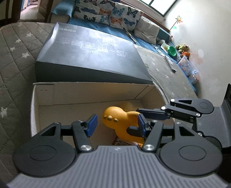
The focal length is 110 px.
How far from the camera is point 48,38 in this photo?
17.9 cm

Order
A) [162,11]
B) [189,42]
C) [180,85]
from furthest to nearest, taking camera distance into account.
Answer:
1. [162,11]
2. [189,42]
3. [180,85]

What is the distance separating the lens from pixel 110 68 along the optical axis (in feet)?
0.722

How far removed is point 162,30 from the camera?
210.0 centimetres

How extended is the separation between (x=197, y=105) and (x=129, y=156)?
166mm

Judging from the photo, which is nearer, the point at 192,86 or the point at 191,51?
the point at 192,86

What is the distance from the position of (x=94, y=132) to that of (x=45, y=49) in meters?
0.187

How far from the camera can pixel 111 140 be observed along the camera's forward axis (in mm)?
201

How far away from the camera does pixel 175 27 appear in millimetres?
2233

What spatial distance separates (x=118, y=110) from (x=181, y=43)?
284.2cm

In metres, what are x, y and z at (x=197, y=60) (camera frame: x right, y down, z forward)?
(1.812, -0.662, 1.872)

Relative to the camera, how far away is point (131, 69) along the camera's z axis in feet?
0.845

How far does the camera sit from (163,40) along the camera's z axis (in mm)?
2177

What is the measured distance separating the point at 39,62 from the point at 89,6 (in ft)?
5.267

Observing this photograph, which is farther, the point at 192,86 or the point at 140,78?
the point at 192,86

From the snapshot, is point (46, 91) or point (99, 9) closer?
point (46, 91)

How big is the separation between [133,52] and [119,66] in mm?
116

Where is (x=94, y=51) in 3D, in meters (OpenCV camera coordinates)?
(-0.053, -0.090, 0.232)

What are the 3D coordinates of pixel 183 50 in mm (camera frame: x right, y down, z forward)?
(1588, -952, 2100)

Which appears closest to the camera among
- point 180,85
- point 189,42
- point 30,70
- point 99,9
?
point 30,70

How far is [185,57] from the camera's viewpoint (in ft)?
6.280

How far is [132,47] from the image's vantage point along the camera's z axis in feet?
1.103

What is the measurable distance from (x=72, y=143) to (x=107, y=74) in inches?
5.82
